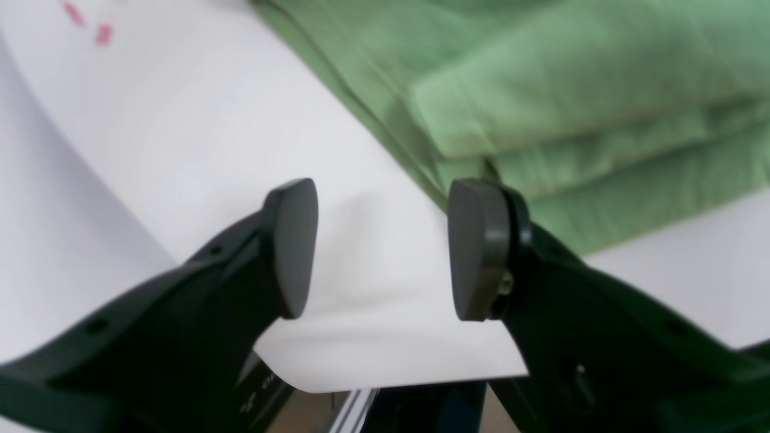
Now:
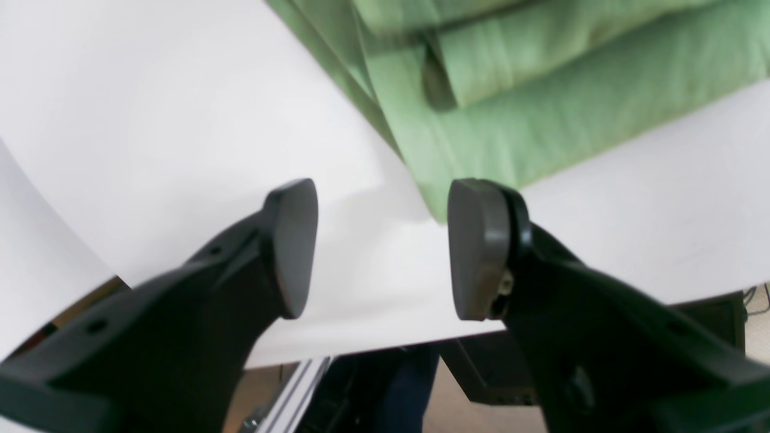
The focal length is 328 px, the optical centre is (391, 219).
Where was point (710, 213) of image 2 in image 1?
[729, 288]
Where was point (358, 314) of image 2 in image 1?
[421, 354]
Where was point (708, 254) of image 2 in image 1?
[732, 320]
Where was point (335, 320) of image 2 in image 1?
[400, 358]
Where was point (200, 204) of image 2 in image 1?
hidden
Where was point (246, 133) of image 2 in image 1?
[334, 210]
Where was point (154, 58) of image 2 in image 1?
[266, 154]
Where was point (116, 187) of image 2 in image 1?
hidden
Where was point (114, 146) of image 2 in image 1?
[224, 213]
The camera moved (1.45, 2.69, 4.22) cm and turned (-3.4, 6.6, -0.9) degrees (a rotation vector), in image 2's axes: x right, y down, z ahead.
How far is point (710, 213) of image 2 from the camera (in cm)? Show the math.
In image 1: (729, 288)
Lens distortion: too large to triangulate
Depth ≈ 12.3 cm
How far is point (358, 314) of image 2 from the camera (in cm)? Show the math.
In image 1: (421, 354)
Lens distortion: small
Corrected for the turn = (421, 354) rotated by (3.4, -6.6, 0.9) degrees = (381, 331)
Shift in x = 381 − 358 = 23 px
Pixels from centre = 381 − 391 = -10 px
Depth = (focal length × move right − pixels from centre × move ahead) / shift = (328 × 1.45 − (-10) × 4.22) / 23 = (475.6 − (-42.2)) / 23 = 517.8 / 23 = 22.5 cm
